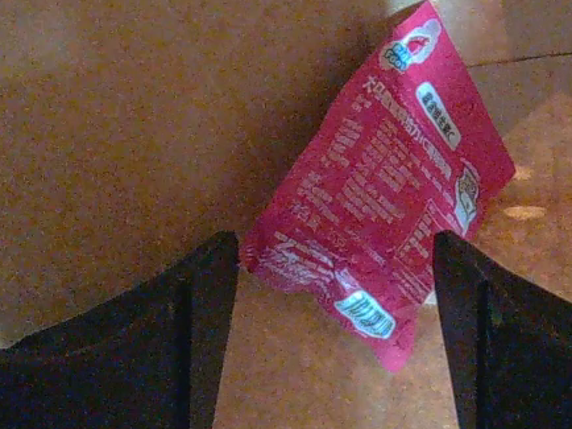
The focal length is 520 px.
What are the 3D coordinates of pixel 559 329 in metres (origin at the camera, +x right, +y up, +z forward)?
(0.041, -0.017, 0.075)

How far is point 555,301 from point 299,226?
71mm

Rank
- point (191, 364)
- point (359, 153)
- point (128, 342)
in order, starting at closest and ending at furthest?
point (128, 342)
point (191, 364)
point (359, 153)

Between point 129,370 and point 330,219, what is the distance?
80 mm

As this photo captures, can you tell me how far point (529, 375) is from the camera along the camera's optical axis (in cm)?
7.2

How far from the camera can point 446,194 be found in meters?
0.16

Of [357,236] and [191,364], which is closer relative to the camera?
[191,364]

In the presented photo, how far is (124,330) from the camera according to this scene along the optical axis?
0.08 meters

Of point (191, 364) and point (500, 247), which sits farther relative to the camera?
point (500, 247)

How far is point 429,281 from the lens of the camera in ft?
0.53

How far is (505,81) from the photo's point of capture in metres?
0.16

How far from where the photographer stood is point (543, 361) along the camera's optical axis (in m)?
0.07

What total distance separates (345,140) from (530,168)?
0.256ft

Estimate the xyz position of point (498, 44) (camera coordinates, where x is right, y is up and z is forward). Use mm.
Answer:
(68, 54, 156)

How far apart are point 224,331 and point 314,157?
2.00 inches

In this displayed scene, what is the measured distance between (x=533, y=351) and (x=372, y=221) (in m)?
0.08

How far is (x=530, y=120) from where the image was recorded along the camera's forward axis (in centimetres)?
16.7

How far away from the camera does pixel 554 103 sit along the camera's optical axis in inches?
6.41

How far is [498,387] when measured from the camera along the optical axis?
0.285 feet

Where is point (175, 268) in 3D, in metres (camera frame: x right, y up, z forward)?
(-0.023, -0.011, 0.114)

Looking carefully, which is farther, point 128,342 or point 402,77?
point 402,77

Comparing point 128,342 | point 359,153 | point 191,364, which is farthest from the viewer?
point 359,153

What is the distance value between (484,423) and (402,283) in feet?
0.21
